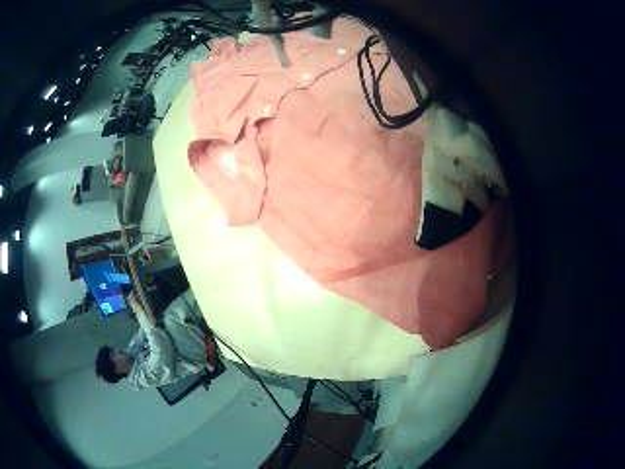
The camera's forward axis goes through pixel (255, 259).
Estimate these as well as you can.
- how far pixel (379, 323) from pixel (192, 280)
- 38.4 cm.
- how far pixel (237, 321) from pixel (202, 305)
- 13.0 cm.
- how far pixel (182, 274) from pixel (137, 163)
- 267.9 cm.
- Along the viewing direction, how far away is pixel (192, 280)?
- 35.7 cm.
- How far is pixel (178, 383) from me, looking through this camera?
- 97.4 cm.
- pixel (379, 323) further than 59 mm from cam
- Yes.
